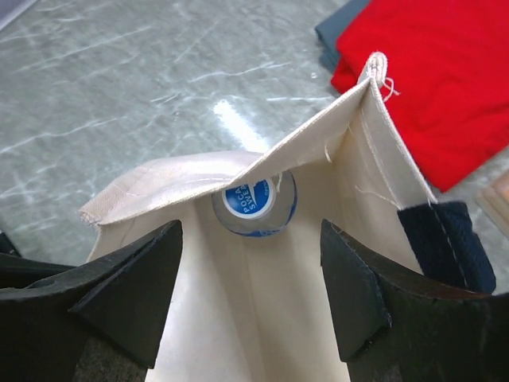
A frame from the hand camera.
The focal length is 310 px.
What would the coordinates of the plastic bottle be in the camera's reference frame (x right, y down, z forward), in cm?

(-0.2, 1.2, 17.7)

